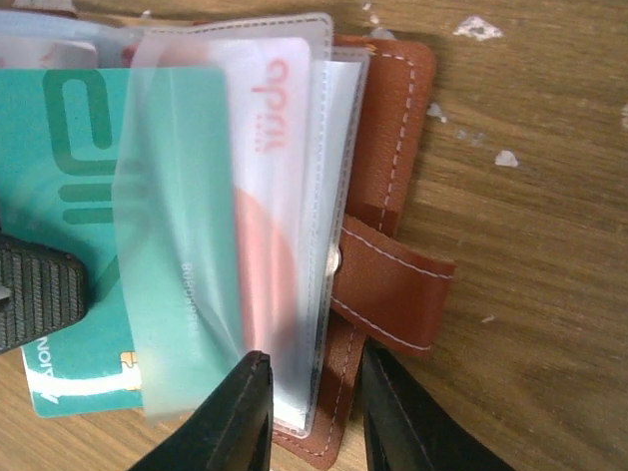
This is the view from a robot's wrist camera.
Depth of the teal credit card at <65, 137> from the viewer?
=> 90 mm
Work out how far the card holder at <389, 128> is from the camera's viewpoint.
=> 81 mm
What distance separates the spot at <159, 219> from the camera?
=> 93 mm
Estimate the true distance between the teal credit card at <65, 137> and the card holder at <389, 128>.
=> 73 mm
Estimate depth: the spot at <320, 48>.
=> 77 mm
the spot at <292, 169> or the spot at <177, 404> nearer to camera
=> The spot at <292, 169>
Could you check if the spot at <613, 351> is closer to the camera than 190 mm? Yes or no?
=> Yes
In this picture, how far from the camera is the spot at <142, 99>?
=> 88 mm
